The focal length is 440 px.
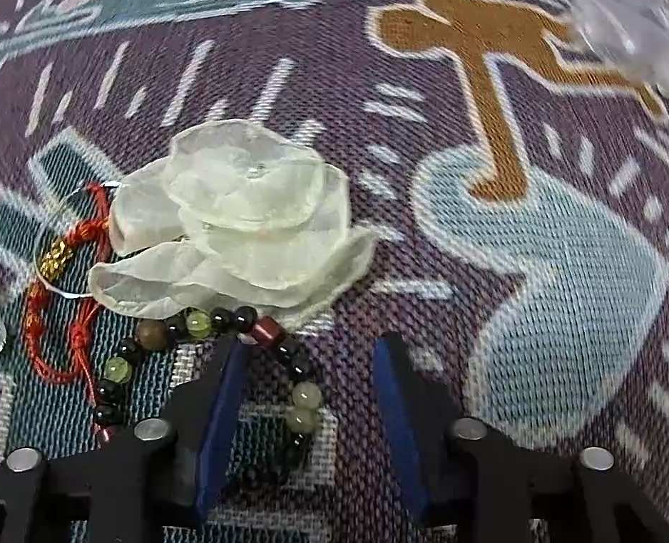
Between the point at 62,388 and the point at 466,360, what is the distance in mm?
128

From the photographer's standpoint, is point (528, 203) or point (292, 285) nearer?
point (292, 285)

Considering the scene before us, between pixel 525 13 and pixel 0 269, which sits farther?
pixel 525 13

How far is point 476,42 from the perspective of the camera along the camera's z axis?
0.200m

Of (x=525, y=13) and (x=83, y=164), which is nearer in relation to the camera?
(x=83, y=164)

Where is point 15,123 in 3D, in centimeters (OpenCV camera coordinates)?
(-16.2, -7.3, 17.1)

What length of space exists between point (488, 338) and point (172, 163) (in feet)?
0.377

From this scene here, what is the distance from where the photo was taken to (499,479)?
2.51 inches

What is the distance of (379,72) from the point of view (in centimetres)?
18.5

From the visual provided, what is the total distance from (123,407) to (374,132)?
0.136m

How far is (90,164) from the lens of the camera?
159 mm

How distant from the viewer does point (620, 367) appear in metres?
0.127

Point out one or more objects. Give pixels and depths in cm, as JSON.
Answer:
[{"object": "patterned cloth", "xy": [549, 287], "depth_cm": 14.1}]

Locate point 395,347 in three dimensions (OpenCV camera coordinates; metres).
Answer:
(0.015, 0.019, 0.106)

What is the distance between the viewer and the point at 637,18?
16.4 cm

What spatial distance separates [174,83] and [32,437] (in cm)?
16.1

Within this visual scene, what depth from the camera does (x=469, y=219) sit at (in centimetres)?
15.2

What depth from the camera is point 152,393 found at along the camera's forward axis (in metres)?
0.121
